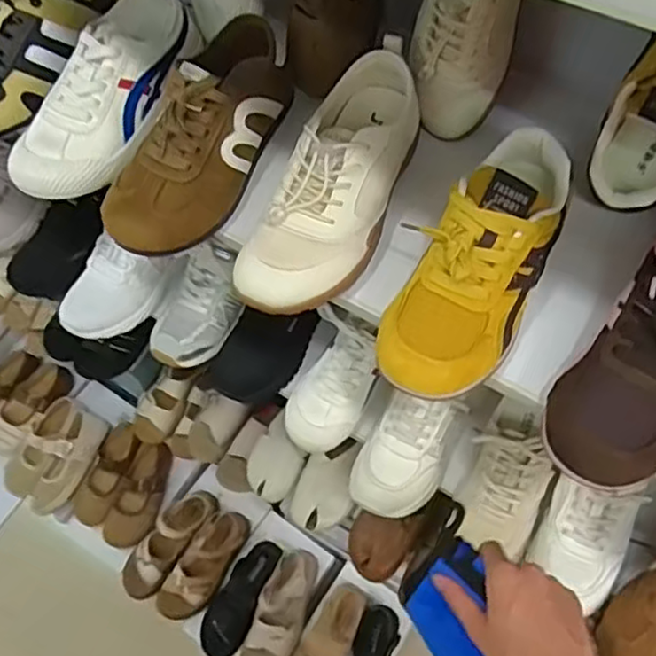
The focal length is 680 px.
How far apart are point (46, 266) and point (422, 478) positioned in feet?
2.070

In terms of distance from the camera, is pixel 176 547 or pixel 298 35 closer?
pixel 298 35

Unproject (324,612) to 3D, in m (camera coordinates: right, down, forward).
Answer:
(-0.006, 0.569, 1.353)

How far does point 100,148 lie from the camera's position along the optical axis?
0.613 meters

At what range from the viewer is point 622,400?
0.453 meters

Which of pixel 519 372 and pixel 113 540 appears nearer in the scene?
pixel 519 372

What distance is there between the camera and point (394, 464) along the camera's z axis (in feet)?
2.492

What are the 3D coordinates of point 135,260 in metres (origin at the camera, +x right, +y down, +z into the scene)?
(-0.258, -0.091, 0.903)

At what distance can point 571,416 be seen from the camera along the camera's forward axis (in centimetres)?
46.3

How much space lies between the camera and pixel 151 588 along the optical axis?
4.632 feet

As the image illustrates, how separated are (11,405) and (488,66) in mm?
1469

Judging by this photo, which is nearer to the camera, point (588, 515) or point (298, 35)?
point (298, 35)

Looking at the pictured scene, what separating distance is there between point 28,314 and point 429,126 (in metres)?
1.264

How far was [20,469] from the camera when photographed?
5.162 ft

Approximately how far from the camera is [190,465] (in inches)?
62.74

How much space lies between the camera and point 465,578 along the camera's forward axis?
22.76 inches

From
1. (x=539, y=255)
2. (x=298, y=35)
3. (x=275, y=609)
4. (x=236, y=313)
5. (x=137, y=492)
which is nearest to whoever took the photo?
(x=539, y=255)

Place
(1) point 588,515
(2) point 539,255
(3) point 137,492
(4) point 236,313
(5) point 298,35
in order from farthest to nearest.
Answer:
(3) point 137,492 > (4) point 236,313 > (1) point 588,515 > (5) point 298,35 > (2) point 539,255

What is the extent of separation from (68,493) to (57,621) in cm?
30.4

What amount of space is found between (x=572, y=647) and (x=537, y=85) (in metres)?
0.476

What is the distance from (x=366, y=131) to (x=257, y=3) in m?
0.228

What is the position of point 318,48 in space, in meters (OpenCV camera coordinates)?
(-0.008, -0.253, 0.611)

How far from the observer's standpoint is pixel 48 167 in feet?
1.981
